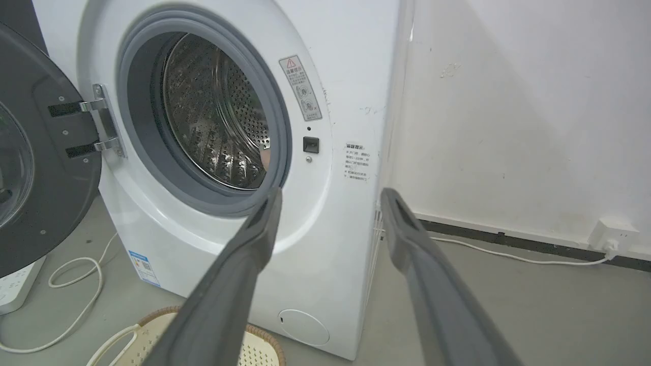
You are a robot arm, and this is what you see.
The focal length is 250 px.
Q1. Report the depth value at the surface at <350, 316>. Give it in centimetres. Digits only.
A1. 44

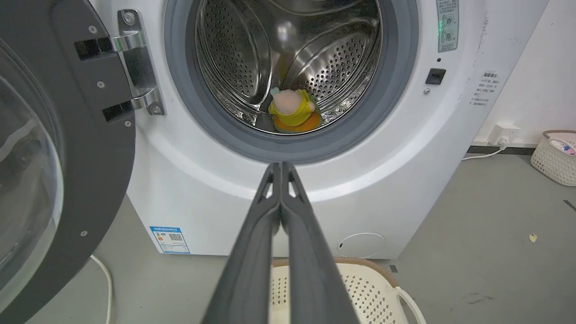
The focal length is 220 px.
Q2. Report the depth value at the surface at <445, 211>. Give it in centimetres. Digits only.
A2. 72

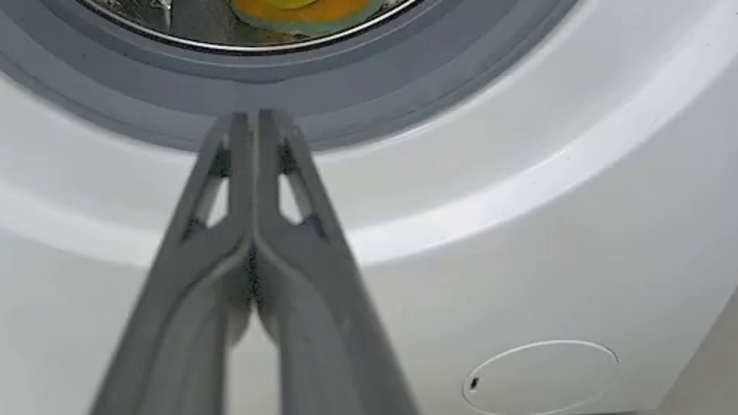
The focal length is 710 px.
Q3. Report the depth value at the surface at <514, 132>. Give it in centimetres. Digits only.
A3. 40

